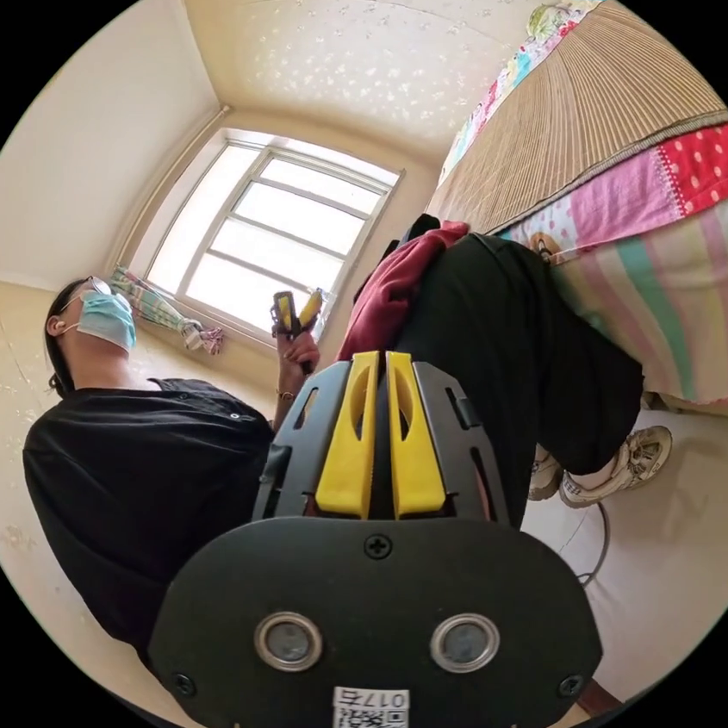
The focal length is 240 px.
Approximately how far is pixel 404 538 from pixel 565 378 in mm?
402

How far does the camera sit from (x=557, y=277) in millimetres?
292

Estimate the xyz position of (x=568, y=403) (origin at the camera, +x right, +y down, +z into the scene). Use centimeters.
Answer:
(33.4, 6.7, 30.2)

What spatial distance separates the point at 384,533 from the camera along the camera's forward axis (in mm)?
47

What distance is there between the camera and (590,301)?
26.6 cm

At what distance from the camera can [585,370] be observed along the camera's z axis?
0.287 m

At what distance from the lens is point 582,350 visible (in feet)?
0.950

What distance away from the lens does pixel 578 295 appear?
27.9cm

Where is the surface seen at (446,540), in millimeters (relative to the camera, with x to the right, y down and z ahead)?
(18, 40, 44)

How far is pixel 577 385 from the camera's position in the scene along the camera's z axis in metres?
0.293

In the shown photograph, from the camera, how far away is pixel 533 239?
1.023ft
